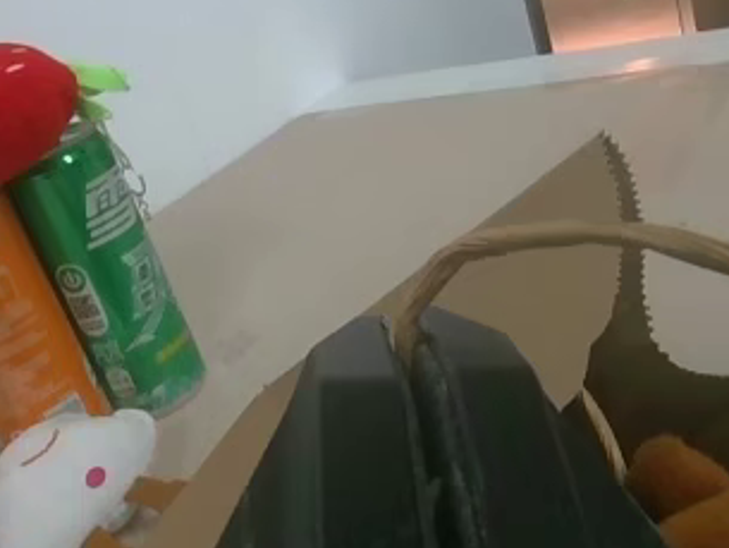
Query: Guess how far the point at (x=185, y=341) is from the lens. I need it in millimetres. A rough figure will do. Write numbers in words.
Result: Four hundred seventy-seven millimetres
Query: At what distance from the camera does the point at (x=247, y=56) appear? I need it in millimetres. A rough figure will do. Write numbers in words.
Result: Eight hundred fifty-seven millimetres
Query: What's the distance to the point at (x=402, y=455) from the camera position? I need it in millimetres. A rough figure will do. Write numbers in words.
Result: Seventy millimetres
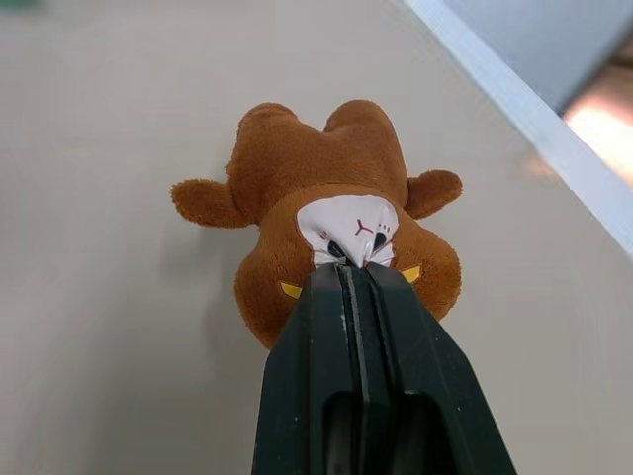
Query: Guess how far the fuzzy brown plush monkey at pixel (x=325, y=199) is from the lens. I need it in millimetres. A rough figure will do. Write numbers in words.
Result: One hundred twelve millimetres
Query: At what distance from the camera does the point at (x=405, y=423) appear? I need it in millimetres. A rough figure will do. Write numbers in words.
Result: Sixty millimetres
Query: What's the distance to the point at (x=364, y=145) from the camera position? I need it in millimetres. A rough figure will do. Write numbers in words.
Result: One hundred forty-three millimetres
